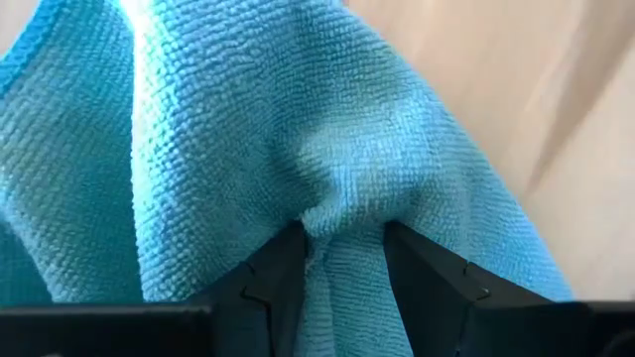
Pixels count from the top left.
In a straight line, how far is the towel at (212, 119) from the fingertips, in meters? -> Estimated at 0.058 m.
